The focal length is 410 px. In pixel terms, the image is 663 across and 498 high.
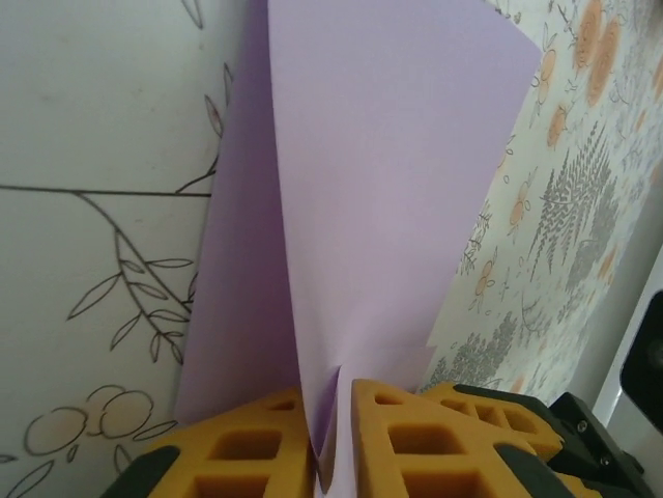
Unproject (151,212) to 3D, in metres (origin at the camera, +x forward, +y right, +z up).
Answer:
(0.062, -0.027, 0.006)

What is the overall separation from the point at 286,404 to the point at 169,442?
0.91 inches

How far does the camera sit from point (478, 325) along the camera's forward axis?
194 millimetres

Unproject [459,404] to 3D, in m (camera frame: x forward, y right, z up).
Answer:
(0.146, 0.048, -0.056)

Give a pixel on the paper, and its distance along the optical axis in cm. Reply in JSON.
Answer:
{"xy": [384, 187], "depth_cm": 10.1}

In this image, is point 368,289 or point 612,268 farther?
point 612,268

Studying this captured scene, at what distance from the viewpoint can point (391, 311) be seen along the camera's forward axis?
12.4cm

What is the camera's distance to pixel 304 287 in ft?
0.29

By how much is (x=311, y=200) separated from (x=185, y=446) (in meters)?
0.05

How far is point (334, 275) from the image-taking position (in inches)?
3.81

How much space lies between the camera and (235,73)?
0.211 feet

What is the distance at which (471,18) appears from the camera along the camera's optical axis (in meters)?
0.11

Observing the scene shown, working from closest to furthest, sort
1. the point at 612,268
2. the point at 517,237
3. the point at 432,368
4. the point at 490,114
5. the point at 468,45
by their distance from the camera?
the point at 468,45
the point at 490,114
the point at 432,368
the point at 517,237
the point at 612,268

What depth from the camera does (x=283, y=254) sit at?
0.272 feet

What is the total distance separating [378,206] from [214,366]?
0.05 meters

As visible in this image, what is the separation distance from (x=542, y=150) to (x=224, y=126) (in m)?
0.16

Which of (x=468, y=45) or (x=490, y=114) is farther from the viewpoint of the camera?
(x=490, y=114)

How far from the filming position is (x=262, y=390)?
0.300ft
